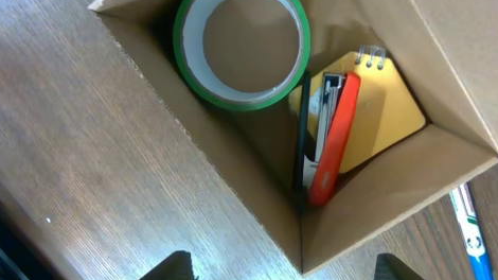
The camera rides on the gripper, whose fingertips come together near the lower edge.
1. what is distance of the red stapler located at <333, 137> to the camera
A: 24.9 centimetres
B: 98.7 centimetres
C: 49.6 centimetres
A
2. How much more must the gripper move forward for its fingers to be level with the yellow notepad located at <394, 108>?
A: 10.9 centimetres
B: 47.6 centimetres
C: 29.2 centimetres
D: 17.9 centimetres
D
3. From the fingertips, how far forward (along the gripper axis) is the box located at <227, 153>?
A: 29.8 centimetres
B: 19.5 centimetres
C: 12.8 centimetres
C
4. How far must I translate sideways so my jaws align with the red stapler located at <333, 137>?
A: right 3.4 centimetres
B: left 3.4 centimetres
A
